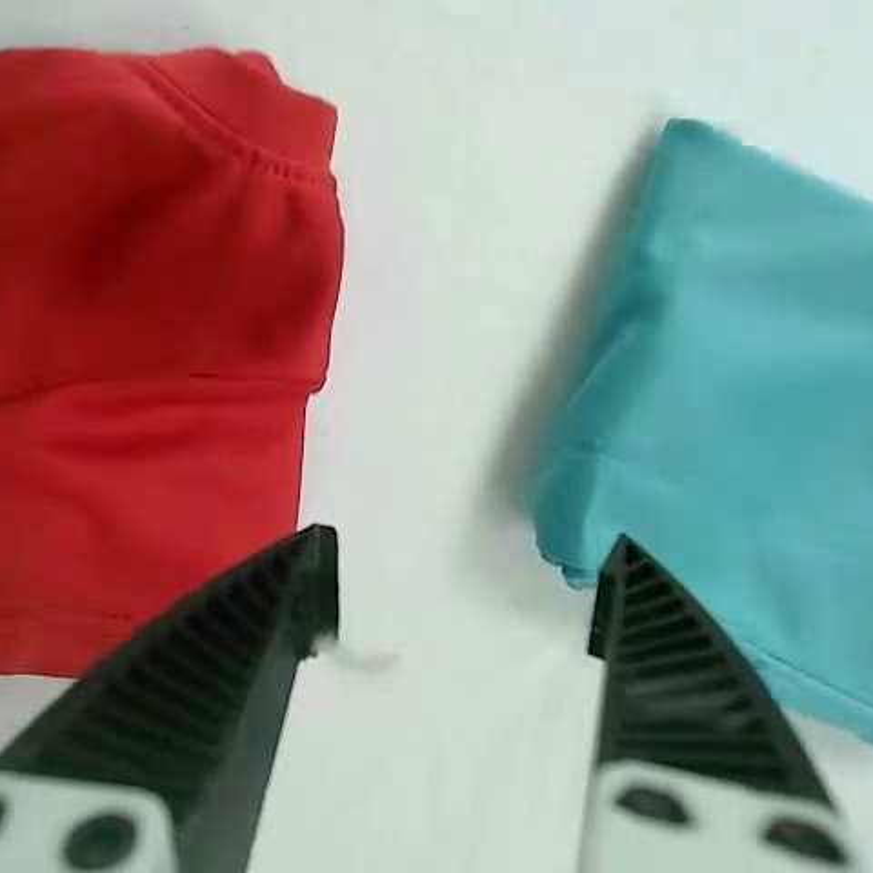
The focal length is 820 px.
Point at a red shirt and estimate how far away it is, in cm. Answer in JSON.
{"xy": [62, 259], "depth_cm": 21.0}
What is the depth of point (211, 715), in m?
0.093
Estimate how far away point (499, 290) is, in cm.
23.4
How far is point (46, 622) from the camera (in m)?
0.213
